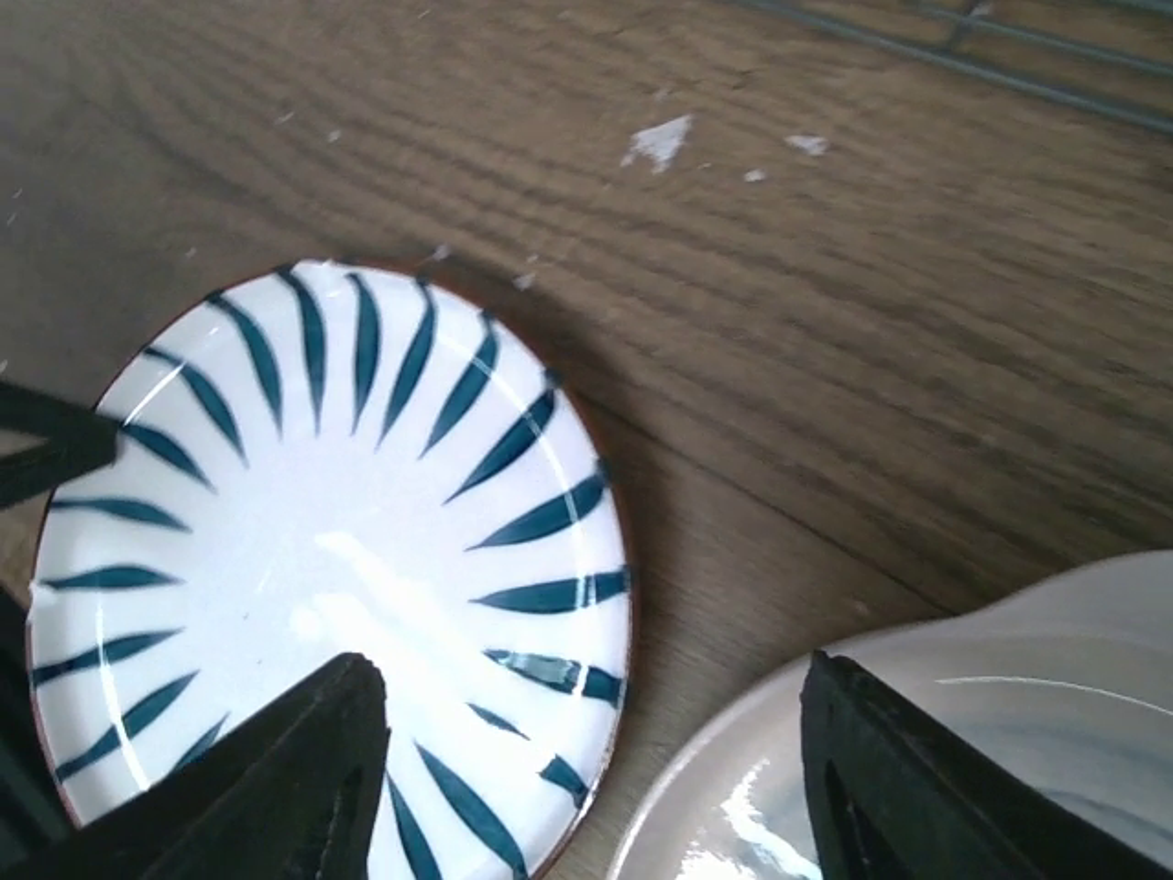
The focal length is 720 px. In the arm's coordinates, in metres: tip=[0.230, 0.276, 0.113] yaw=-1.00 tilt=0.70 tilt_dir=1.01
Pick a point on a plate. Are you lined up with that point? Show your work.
Plate: at (356, 468)
Where the gripper would land if lowered vertically: (723, 638)
Gap right in the image ≈ -0.110 m
Gap up in the image ≈ 0.048 m
Image right, in the arm's axes = (cos(yaw), sin(yaw)) = (cos(-1.00), sin(-1.00)) = (0.540, -0.841)
Image up, in the arm's axes = (-sin(yaw), cos(yaw)) = (0.841, 0.540)
Move = gap right × image right + gap up × image up = -0.110 × (0.540, -0.841) + 0.048 × (0.841, 0.540) = (-0.019, 0.118) m
New position = tip + move = (0.230, 0.276) + (-0.019, 0.118) = (0.211, 0.394) m
Length of the move = √((-0.019)² + 0.118²) = 0.120 m
Lined up (within 0.02 m)? 0.120 ≥ 0.02, so no
